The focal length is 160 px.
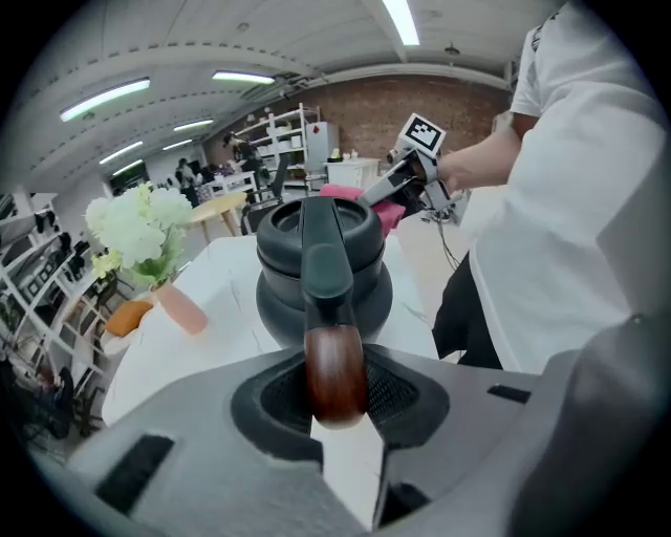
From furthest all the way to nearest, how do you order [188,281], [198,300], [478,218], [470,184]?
[478,218], [188,281], [198,300], [470,184]

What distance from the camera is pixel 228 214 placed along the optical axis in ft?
3.973

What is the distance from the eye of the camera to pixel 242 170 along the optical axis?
2.392 meters

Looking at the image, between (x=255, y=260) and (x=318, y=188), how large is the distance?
3715mm

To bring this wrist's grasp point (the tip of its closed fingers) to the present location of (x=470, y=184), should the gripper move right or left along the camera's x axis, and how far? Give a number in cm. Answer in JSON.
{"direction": "right", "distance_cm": 24.5}

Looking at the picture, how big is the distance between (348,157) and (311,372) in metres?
3.466

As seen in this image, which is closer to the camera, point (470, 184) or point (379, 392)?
point (379, 392)

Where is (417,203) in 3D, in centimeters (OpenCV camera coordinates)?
(15.5, -11.8, 26.7)

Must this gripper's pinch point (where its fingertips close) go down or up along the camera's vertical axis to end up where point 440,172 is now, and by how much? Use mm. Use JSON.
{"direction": "up", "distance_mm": 210}

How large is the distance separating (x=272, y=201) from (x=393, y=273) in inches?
52.00

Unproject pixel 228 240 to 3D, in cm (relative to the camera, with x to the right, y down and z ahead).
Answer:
(-41.6, -10.2, 54.4)

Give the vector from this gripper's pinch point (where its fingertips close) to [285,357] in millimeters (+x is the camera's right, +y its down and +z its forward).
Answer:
(-36, -2, -29)

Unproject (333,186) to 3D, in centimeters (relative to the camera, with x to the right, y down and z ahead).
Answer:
(-0.2, -14.1, 25.9)

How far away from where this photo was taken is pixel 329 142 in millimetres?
2855

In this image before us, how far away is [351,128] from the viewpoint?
286.8cm

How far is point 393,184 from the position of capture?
8.80 inches

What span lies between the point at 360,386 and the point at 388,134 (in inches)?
156.03

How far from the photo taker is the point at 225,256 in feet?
1.529

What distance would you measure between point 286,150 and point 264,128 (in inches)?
46.14

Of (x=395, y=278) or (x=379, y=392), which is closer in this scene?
(x=379, y=392)

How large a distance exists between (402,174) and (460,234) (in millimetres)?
2585

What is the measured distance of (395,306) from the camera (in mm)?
304

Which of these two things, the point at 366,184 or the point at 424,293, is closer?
the point at 424,293

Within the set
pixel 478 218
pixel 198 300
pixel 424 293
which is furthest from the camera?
pixel 478 218

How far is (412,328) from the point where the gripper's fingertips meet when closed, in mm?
215

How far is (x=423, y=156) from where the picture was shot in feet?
0.641

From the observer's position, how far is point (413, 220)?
2361mm
